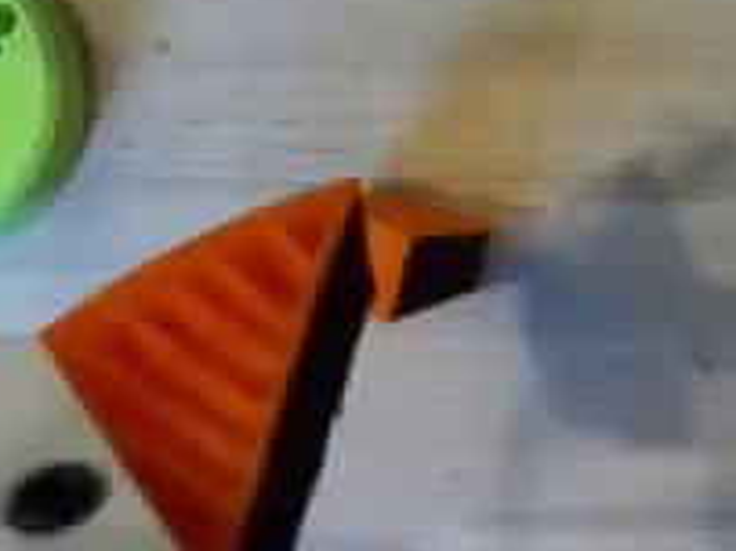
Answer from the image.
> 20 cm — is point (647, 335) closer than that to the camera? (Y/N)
N
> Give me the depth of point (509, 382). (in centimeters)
About 37.2 cm from the camera.
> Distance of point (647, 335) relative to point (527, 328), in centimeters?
Roughly 3.3 cm.
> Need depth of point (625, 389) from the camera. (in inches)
Approximately 14.3 in.
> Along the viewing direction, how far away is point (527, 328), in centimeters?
37.0 cm from the camera.
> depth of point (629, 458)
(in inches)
Its depth is about 14.3 in.
